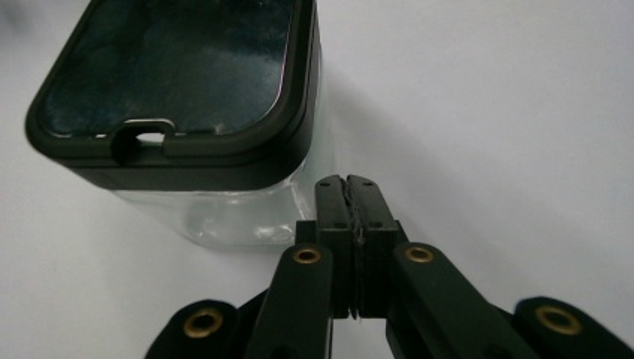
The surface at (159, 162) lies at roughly 8 centimeters from the camera.
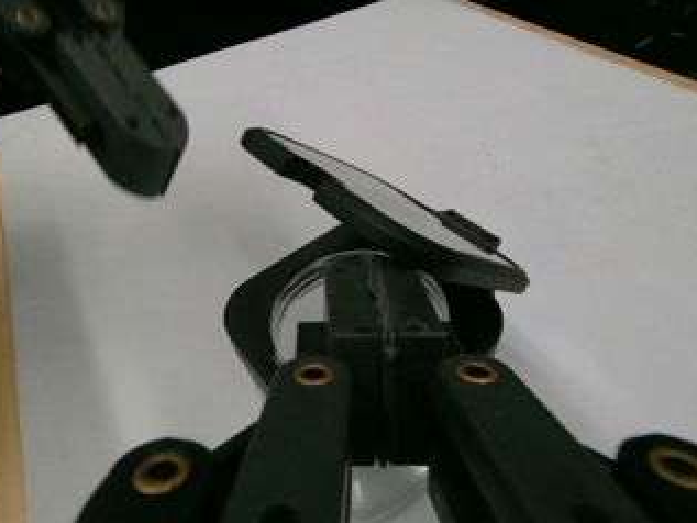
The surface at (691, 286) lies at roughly 25 centimeters from the camera.
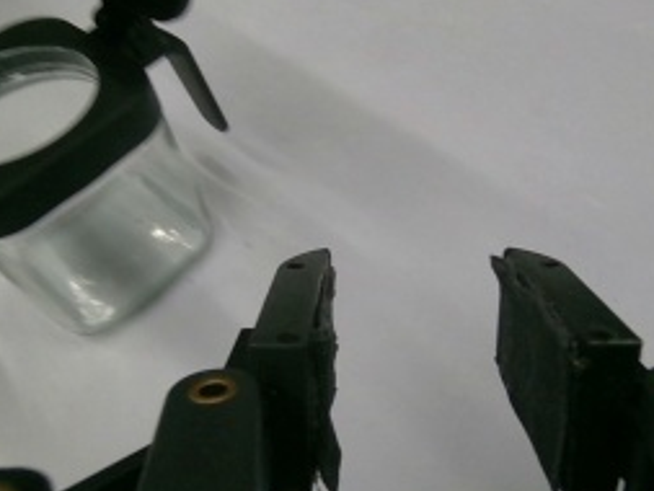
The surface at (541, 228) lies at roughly 23 centimeters from the camera.
